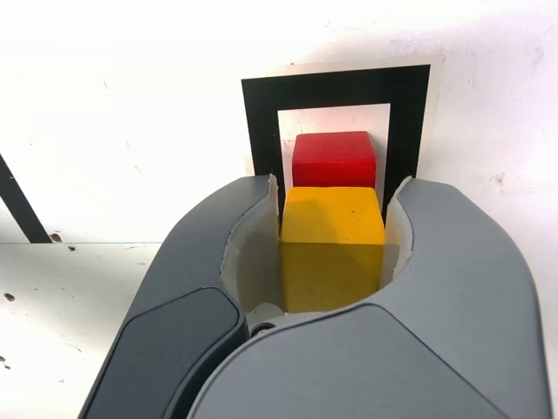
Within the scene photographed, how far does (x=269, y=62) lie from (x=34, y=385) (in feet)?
1.486

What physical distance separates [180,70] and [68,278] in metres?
0.207

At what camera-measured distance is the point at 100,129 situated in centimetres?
20.7

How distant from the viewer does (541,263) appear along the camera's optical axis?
227mm

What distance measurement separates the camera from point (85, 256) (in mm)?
268

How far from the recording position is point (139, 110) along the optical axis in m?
0.198

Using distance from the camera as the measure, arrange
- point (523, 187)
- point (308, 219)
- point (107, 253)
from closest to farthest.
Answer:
point (308, 219) < point (523, 187) < point (107, 253)

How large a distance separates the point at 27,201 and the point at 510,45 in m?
0.312

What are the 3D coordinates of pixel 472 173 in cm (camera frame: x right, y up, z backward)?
(11.5, 2.1, -19.8)

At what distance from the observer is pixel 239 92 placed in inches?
7.34

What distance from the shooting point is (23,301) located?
12.17 inches

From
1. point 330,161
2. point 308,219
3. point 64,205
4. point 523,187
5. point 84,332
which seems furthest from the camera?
point 84,332

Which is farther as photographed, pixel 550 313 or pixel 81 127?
pixel 550 313

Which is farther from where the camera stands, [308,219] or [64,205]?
[64,205]

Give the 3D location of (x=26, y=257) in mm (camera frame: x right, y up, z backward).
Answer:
(-205, -39, -276)

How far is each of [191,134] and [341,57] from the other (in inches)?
3.74

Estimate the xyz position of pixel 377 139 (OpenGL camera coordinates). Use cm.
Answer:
(5.7, 4.0, -19.3)

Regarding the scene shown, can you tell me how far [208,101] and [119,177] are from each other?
8.4 centimetres

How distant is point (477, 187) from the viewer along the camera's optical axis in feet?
0.663

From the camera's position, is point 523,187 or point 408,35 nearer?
point 408,35

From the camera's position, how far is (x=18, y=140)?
217 millimetres

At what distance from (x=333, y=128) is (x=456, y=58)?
0.069 metres

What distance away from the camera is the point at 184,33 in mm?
173
